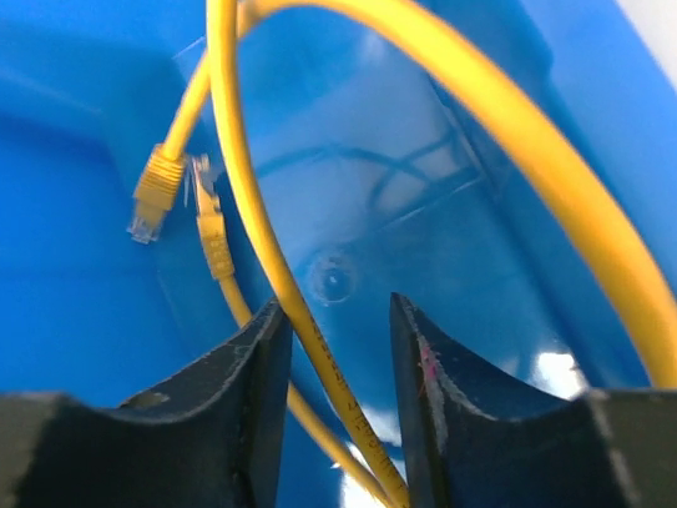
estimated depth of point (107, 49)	17.9 cm
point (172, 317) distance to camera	19.8 cm
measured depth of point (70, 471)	3.5 cm
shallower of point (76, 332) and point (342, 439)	point (76, 332)
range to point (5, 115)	16.2 cm
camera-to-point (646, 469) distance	3.1 cm
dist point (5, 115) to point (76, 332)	7.7 cm
